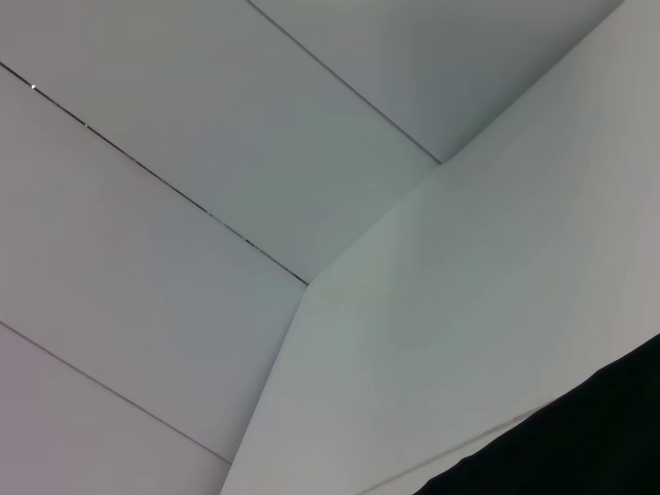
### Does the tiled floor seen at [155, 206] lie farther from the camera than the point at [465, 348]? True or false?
true

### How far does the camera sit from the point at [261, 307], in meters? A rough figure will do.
The point at [261, 307] sits about 1.18 meters away.

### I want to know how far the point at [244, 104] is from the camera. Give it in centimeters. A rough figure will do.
About 101 centimeters from the camera.

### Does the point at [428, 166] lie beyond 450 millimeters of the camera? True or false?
true

